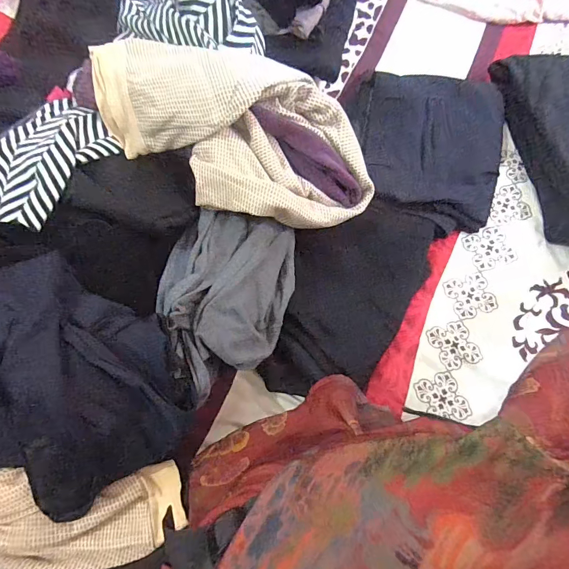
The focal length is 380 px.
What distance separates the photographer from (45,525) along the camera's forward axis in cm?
43.3

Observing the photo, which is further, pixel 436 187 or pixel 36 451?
pixel 436 187

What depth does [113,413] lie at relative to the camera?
0.421 meters

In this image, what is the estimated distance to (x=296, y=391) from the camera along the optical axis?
562mm

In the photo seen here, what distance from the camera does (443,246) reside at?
0.614 meters

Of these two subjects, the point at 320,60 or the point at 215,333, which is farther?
the point at 320,60

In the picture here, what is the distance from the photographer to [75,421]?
1.336ft

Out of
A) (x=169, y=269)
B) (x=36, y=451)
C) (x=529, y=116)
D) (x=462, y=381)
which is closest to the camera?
(x=36, y=451)

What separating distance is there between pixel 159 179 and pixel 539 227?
0.597m

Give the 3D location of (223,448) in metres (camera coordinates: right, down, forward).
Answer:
(-0.078, 0.209, 0.483)

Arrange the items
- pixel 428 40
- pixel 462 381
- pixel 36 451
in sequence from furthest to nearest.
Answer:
1. pixel 428 40
2. pixel 462 381
3. pixel 36 451

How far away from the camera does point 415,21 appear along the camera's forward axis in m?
0.740

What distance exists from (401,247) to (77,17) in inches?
27.12

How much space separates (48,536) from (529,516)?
496mm

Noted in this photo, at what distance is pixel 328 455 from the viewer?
0.241 meters

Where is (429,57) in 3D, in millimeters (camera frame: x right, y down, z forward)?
(277, -435, 724)

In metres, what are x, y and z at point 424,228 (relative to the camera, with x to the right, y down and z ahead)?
(0.216, -0.086, 0.585)

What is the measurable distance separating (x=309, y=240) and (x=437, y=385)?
28.5 cm

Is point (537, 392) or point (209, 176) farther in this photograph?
point (209, 176)

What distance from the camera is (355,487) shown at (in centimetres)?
22.4

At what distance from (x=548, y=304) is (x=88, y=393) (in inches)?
25.16

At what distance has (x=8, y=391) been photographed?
1.261ft

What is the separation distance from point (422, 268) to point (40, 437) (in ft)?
1.778
